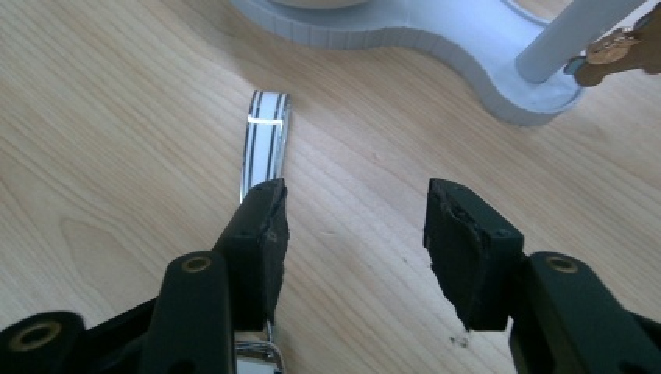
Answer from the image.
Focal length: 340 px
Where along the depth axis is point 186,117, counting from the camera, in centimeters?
17.8cm
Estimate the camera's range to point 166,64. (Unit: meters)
0.184m
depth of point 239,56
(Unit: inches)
7.4in
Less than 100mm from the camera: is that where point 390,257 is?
no
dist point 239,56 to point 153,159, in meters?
0.072m
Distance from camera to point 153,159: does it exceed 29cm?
no
